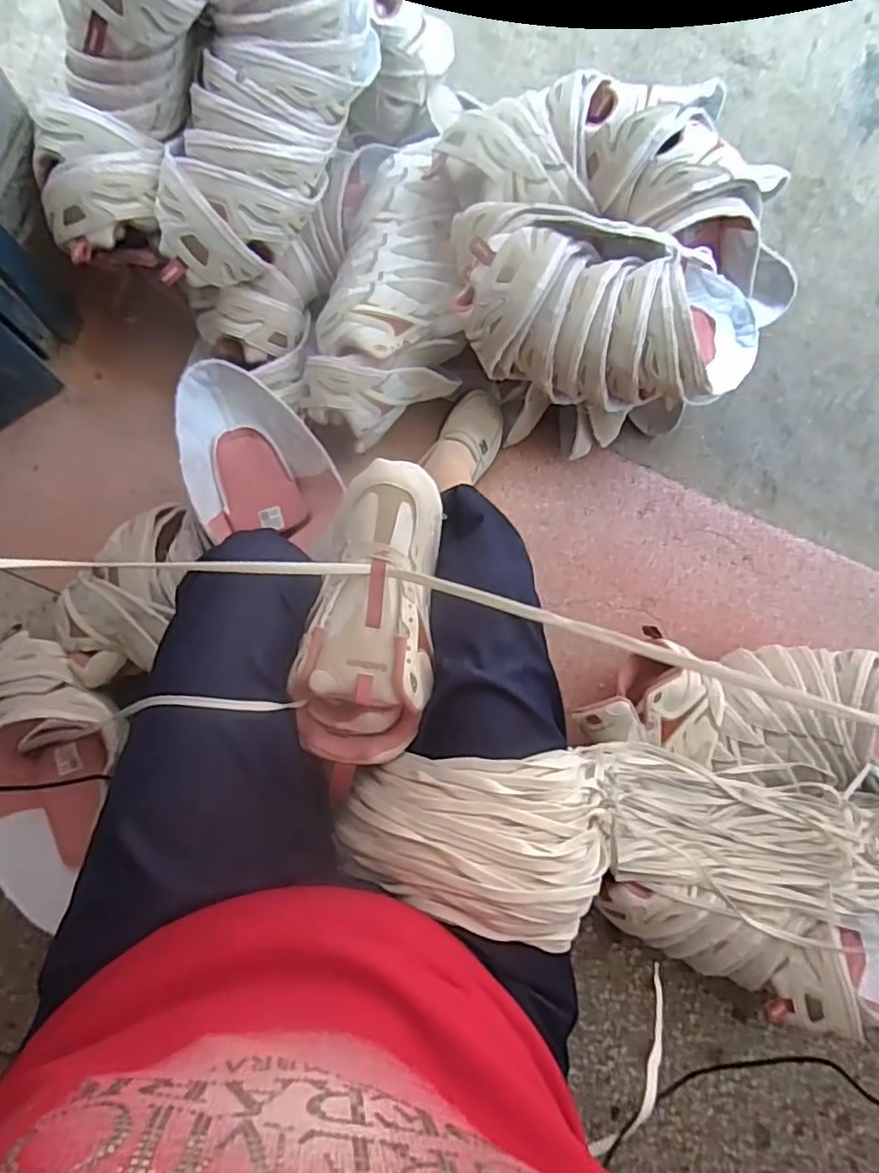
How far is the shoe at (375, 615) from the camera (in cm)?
51.2
